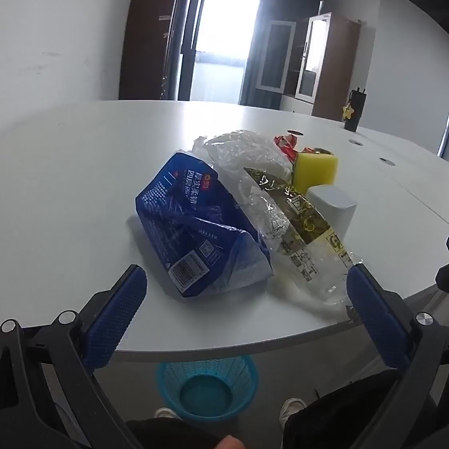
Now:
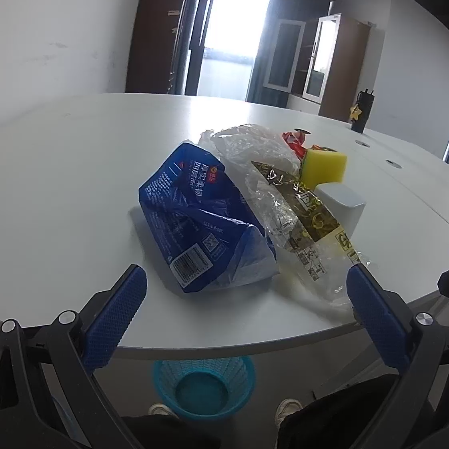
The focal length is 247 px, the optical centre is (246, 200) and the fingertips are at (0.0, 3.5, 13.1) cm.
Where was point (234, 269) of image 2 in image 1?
[229, 274]
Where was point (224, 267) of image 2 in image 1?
[220, 272]
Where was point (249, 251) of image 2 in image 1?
[242, 256]
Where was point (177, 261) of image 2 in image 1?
[175, 268]
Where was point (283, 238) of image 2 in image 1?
[276, 242]
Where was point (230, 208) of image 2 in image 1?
[224, 214]
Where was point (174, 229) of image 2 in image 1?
[171, 237]
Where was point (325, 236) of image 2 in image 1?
[316, 238]
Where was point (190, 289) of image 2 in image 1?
[188, 294]
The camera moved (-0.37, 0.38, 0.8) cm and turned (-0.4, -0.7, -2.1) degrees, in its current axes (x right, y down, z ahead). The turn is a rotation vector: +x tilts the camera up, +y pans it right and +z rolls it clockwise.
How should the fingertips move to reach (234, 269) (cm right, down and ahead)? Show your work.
Same point in image 1: (229, 274)
Lens distortion: small
Corrected for the turn = (229, 274) rotated by (0.4, 0.7, 2.1) degrees = (229, 271)
Disparity in x = 229 - 234 = -5 px, too small to triangulate
Depth ≈ 17.3 cm
Right of the camera ≈ -0.9 cm
Down from the camera ≈ 5.0 cm
From the fingertips = (right, down, depth) - fingertips = (-0.9, 5.0, 17.3) - (0.0, 3.5, 13.1) = (-0.9, 1.5, 4.2) cm
Between the fingers? no
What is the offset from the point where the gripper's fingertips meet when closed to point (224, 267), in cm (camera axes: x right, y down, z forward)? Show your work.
Same point in image 1: (220, 272)
Lens distortion: small
Corrected for the turn = (220, 272) rotated by (0.4, 0.7, 2.1) degrees = (221, 269)
Disparity in x = 221 - 224 = -3 px, too small to triangulate
Depth ≈ 17.5 cm
Right of the camera ≈ -1.7 cm
Down from the camera ≈ 4.9 cm
From the fingertips = (right, down, depth) - fingertips = (-1.7, 4.9, 17.5) - (0.0, 3.5, 13.1) = (-1.7, 1.4, 4.4) cm
Between the fingers? no
